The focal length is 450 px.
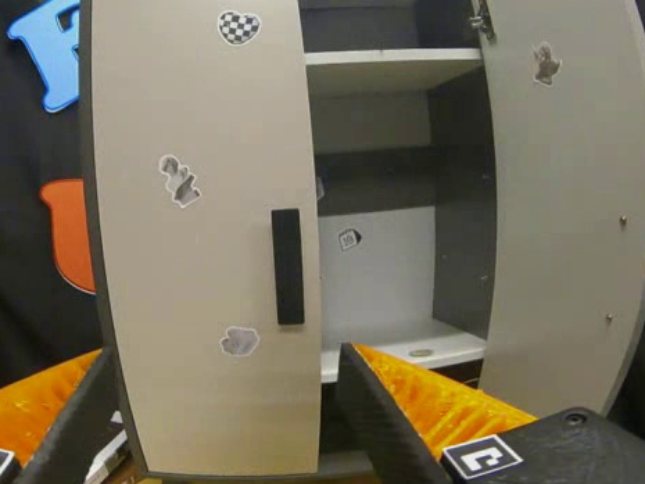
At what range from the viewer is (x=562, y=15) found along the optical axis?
313 mm

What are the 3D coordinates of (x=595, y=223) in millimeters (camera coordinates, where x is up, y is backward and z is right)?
(4, -341, 243)

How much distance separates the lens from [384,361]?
0.149 metres

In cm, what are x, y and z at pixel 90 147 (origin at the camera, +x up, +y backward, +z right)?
(11.3, -43.0, -25.4)

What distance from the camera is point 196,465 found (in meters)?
0.553

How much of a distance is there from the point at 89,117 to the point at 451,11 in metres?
0.509

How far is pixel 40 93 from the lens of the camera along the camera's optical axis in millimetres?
827

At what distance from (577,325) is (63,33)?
115.1 centimetres

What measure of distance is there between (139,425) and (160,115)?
1.505 ft

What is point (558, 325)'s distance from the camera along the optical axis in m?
0.405

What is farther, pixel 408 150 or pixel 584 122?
pixel 408 150

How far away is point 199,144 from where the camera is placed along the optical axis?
1.471ft

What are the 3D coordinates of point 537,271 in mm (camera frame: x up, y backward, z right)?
(-45, -443, 233)

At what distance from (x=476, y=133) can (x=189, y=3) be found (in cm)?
41.7

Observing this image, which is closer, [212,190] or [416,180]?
[212,190]

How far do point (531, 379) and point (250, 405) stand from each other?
338 millimetres

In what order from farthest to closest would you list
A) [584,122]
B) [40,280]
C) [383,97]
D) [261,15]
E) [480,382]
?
[40,280], [383,97], [480,382], [261,15], [584,122]

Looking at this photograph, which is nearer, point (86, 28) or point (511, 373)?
point (86, 28)

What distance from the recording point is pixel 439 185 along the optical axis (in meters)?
0.752

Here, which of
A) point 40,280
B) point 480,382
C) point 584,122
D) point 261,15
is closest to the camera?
point 584,122

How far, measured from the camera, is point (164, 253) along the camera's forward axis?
470mm

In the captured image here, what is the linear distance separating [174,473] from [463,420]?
2.016ft

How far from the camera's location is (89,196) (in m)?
0.442
